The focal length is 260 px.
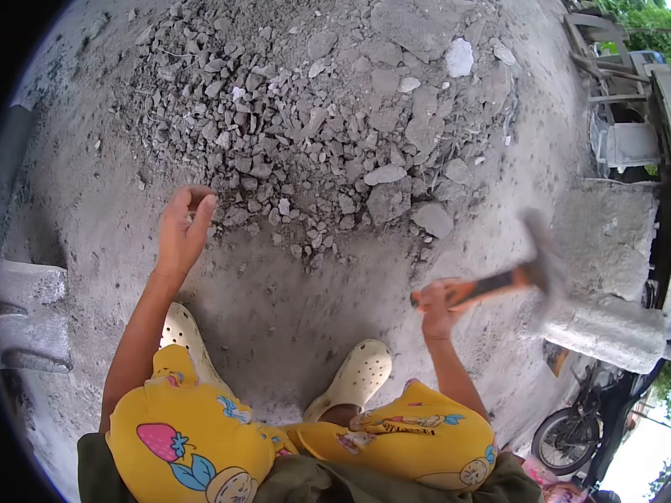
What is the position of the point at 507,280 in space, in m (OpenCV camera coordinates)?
(0.167, 0.028, 0.211)

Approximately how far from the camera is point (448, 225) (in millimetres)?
507

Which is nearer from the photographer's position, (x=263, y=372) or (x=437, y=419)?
(x=437, y=419)

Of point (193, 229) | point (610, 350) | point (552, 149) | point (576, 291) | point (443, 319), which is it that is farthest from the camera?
point (552, 149)

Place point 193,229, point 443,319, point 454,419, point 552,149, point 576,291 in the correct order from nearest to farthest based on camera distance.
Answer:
point 454,419 < point 193,229 < point 443,319 < point 576,291 < point 552,149

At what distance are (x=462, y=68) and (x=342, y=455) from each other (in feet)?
1.97

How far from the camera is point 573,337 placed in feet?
1.77

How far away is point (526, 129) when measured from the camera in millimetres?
581

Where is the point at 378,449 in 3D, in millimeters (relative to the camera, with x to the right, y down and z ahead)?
(36, 210, 212)

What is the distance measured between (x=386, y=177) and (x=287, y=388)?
1.486 ft

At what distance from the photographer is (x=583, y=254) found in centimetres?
57.2

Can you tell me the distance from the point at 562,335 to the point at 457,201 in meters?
0.63

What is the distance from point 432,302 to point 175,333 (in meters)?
0.41

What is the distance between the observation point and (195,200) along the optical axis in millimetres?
284

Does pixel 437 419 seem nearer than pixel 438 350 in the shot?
Yes

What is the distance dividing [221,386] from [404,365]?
41.4cm

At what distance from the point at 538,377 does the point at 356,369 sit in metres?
1.25

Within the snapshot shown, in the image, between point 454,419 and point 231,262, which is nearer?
point 454,419

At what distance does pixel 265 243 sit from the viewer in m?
0.42

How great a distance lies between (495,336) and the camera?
69.0 cm

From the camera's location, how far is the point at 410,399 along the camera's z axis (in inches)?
11.69

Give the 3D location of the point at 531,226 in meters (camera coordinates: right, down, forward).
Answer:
(0.171, -0.024, 0.178)

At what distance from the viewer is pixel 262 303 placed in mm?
435
